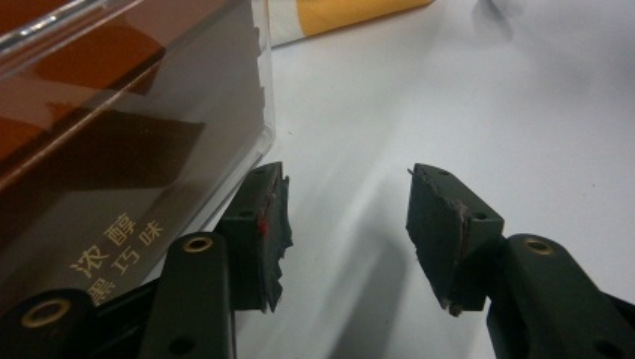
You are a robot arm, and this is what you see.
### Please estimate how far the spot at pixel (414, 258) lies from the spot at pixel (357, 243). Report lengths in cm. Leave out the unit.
2.1

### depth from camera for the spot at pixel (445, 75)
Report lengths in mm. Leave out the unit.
169

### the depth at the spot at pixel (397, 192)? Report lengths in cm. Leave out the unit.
12.9

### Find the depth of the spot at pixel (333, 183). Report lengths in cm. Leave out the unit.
12.9

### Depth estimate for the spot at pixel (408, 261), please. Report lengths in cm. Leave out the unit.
11.4

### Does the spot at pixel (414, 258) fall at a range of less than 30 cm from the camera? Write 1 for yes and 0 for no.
1

